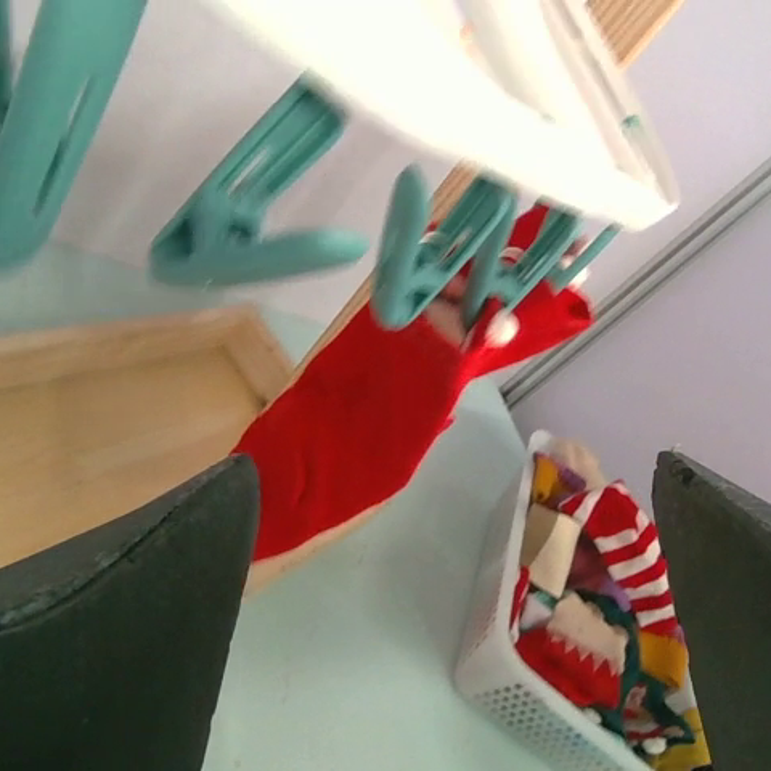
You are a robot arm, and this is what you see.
Listing them left to right as the camera sees them, which should I name first, the teal clip seen at (7, 140) or the teal clothespin seen at (418, 261)?
[A] the teal clip
[B] the teal clothespin

A

Which way should I push the teal clothespin seen at (418, 261) to get it farther from the teal clip seen at (7, 140): left or right, from the camera's view?
[A] left
[B] right

B

